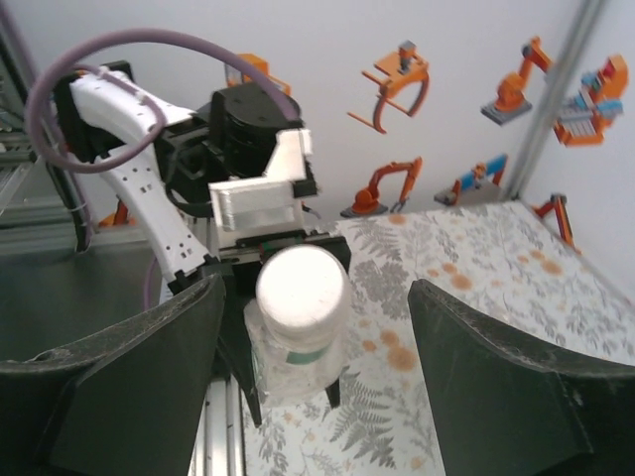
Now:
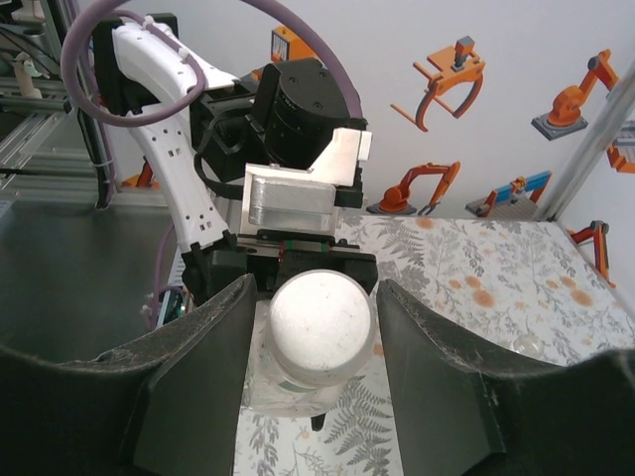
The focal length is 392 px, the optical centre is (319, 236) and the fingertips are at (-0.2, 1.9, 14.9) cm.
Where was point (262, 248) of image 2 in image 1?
[243, 255]
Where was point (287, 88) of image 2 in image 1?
[233, 110]
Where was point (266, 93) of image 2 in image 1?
[217, 118]
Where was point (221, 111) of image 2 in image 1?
[181, 142]
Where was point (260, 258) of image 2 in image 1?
[244, 265]
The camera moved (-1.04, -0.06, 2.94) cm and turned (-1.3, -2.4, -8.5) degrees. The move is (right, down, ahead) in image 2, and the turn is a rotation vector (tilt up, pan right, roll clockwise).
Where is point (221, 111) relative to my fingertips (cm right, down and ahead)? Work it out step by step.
Same point in image 1: (181, 142)
Lens distortion: small
Corrected for the turn = (181, 142) rotated by (1.3, 2.4, 8.5) degrees = (214, 116)
Shift in x = 214 − 221 = -7 px, too small to triangulate
Depth by eye ≈ 31.7 cm
Right of the camera = (x − centre x) × depth ÷ focal length = (221 − 319) × 31.7 ÷ 392 = -7.9 cm
Down from the camera = (y − centre y) × depth ÷ focal length = (111 − 236) × 31.7 ÷ 392 = -10.1 cm
From the fingertips = (right, down, depth) − fingertips = (-7.9, -10.1, 31.7) − (-0.2, 1.9, 14.9) = (-7.7, -12.0, 16.8) cm
Would the fingertips close on that exact spot? no
